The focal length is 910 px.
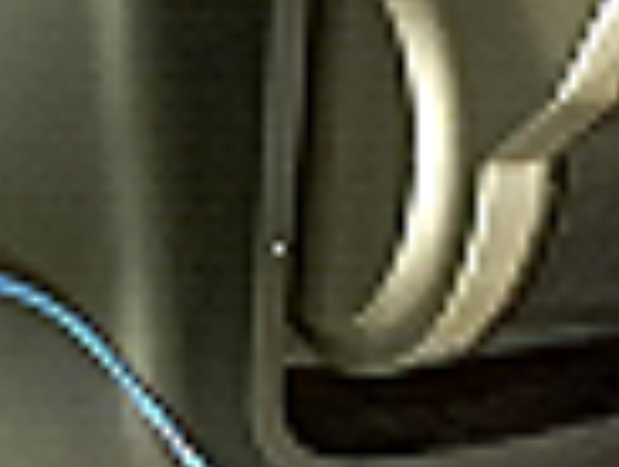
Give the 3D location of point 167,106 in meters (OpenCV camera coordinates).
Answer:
(-0.040, -0.035, 0.258)

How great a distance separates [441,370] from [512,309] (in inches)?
4.87

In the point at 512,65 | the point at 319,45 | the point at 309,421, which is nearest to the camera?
the point at 512,65

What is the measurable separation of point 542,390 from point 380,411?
0.069 metres

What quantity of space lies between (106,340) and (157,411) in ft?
0.089

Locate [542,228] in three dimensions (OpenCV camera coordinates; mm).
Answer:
(53, 0, 225)

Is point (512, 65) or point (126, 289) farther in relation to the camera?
point (126, 289)

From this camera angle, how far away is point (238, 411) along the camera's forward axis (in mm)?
280

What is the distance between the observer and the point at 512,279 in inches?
9.01

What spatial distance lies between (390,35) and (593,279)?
0.079m

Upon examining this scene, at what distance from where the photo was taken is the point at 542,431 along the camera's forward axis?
32.9 cm

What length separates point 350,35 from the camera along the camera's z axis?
235 mm

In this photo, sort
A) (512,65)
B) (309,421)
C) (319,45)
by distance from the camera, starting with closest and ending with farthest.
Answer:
(512,65) < (319,45) < (309,421)

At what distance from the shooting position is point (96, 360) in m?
0.267

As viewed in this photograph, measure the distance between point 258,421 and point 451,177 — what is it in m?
0.096

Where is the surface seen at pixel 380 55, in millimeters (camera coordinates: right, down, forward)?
(16, -41, 226)

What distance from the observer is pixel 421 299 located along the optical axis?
0.751 feet

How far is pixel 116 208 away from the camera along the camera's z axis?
0.262 m

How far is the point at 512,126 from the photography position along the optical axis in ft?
0.669

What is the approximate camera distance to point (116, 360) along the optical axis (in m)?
0.262

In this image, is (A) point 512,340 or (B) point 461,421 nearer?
(A) point 512,340

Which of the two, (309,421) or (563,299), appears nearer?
(563,299)

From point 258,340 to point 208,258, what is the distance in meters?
0.028
